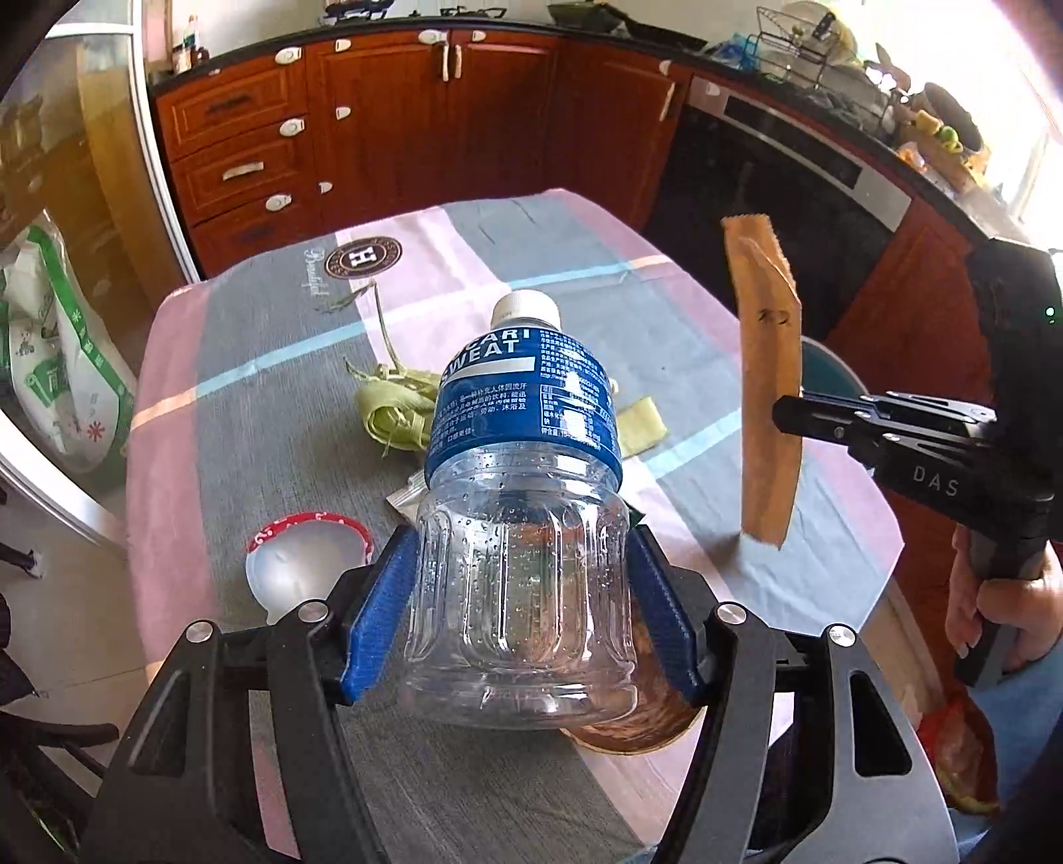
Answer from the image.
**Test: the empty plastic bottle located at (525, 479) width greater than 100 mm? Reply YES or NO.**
NO

